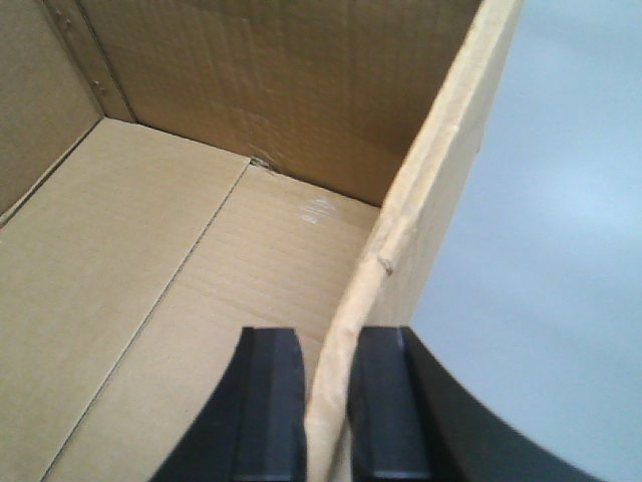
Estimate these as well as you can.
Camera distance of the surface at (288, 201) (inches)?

14.0

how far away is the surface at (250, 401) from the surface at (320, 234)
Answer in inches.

10.1

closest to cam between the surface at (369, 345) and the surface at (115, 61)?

surface at (369, 345)

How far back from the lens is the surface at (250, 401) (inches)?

3.3

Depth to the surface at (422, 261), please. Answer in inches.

7.5

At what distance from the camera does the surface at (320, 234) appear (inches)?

13.4

